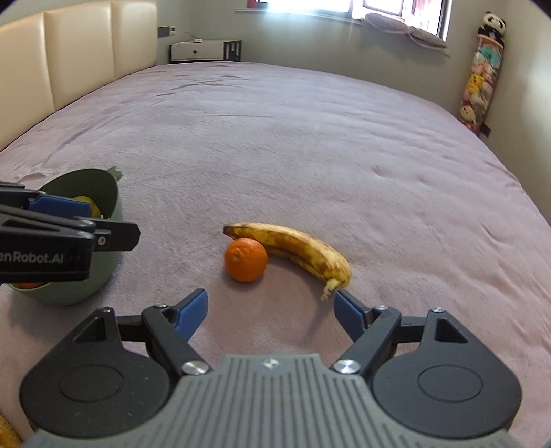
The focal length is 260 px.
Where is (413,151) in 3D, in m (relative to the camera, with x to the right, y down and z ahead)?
(0.365, -0.211, 0.575)

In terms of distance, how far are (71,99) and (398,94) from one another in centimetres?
165.5

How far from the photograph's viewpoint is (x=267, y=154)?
480 mm

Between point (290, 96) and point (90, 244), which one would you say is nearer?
point (90, 244)

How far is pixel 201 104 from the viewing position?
2.291ft

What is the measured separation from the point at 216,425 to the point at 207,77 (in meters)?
1.27

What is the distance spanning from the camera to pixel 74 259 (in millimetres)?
81

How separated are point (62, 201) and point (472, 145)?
1.17 metres

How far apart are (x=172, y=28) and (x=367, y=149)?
6.603ft

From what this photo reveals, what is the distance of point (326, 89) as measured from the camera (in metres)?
0.94

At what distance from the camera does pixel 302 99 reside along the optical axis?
78.4 cm

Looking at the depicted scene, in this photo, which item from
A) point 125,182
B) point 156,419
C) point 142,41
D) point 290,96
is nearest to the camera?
point 156,419

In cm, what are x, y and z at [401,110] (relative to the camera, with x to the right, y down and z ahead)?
(51.2, -48.6, 85.6)

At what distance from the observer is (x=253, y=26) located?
1.66m

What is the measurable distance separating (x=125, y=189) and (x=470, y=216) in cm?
63.9

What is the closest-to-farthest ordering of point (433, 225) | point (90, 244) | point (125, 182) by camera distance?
point (90, 244) → point (433, 225) → point (125, 182)

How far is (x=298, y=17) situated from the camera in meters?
1.55

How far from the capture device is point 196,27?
168.9 cm

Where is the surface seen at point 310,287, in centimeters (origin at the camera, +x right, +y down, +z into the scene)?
(4.1, 5.9, 27.6)

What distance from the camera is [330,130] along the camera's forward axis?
594 millimetres

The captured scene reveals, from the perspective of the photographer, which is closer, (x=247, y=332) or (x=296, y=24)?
(x=247, y=332)

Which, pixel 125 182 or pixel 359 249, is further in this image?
pixel 125 182

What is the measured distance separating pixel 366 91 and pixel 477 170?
2.170 ft
